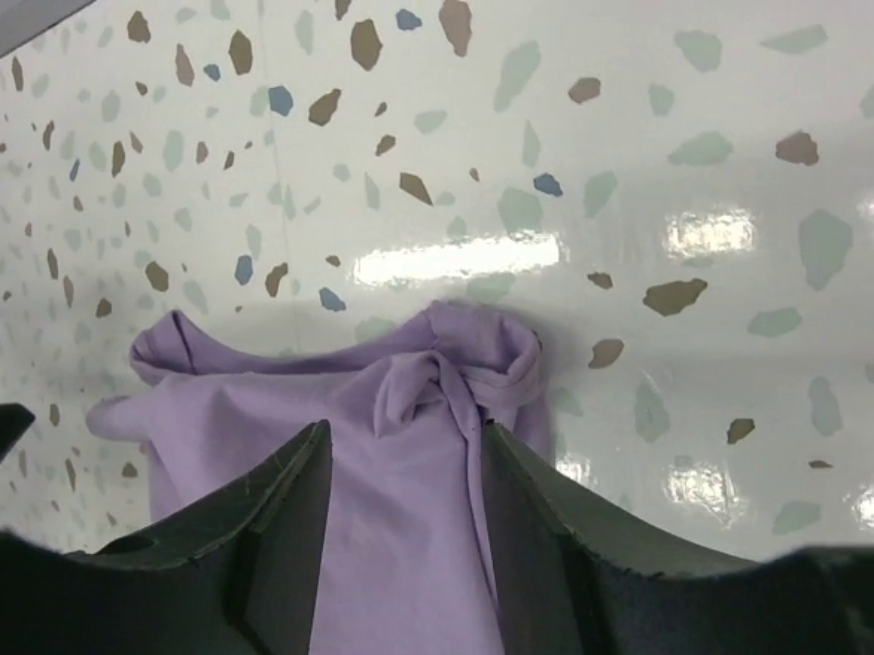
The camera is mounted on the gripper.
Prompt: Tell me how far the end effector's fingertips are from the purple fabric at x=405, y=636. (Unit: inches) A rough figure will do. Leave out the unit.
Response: 5

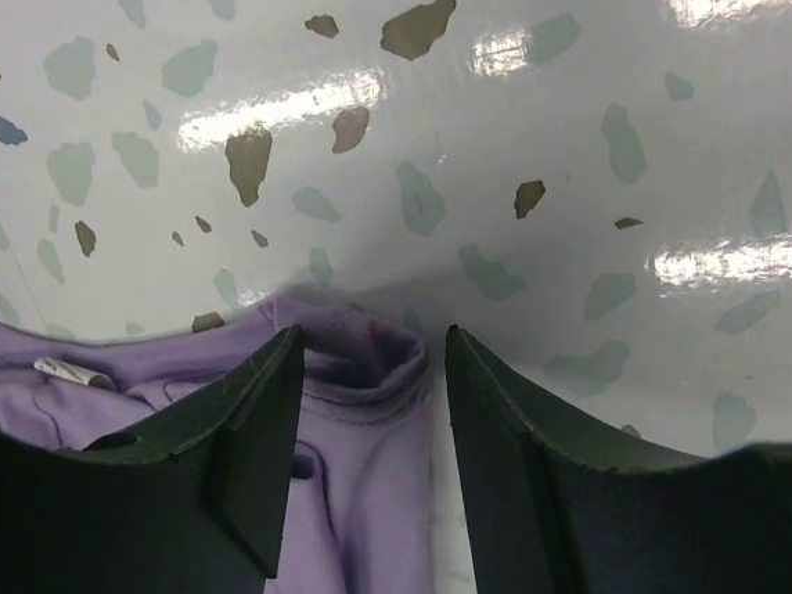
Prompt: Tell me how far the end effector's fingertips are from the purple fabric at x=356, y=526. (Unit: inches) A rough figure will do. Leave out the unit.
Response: 3

